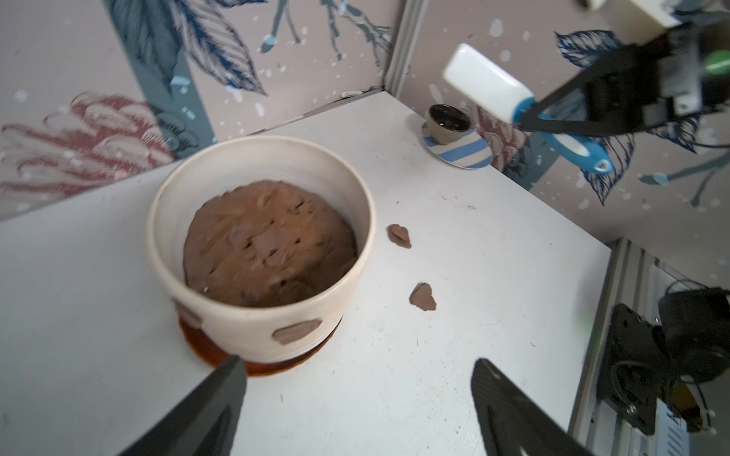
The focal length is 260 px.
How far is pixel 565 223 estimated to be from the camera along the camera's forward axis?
0.600m

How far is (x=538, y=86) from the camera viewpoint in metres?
0.596

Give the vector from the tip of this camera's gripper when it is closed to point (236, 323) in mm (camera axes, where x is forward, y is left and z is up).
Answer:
(89, 89, -18)

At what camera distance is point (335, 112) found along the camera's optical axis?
0.679m

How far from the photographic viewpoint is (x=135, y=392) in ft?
0.899

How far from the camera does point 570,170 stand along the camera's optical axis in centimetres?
62.5

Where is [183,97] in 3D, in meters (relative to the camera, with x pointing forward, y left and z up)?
(0.469, 0.325, 0.215)

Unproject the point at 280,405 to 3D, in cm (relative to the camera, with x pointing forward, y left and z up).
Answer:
(29.3, 9.2, -19.6)

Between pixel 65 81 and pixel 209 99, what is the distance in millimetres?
191

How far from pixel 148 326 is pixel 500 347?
482 mm

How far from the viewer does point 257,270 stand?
0.266 m

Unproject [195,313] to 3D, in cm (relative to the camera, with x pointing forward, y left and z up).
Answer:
(19.1, 12.3, -6.3)

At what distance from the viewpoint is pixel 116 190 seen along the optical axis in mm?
412

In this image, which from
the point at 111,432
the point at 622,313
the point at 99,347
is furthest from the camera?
the point at 622,313

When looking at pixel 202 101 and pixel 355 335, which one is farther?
pixel 202 101

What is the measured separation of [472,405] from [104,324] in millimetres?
465

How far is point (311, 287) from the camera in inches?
10.53

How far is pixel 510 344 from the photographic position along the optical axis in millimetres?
394

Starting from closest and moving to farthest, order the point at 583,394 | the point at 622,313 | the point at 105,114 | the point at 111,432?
the point at 111,432, the point at 583,394, the point at 105,114, the point at 622,313

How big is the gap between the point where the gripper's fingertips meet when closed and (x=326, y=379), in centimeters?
26.2

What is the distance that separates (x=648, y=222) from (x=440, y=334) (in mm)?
581

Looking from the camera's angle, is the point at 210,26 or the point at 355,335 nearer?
the point at 355,335

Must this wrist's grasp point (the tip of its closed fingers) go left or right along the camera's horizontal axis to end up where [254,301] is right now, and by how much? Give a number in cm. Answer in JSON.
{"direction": "left", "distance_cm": 10.1}

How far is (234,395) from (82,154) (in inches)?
20.92

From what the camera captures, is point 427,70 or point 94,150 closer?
point 94,150

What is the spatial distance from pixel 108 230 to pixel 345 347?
1.237ft

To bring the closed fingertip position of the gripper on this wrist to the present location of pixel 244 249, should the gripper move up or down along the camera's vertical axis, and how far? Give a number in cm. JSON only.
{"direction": "up", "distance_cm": 2.4}
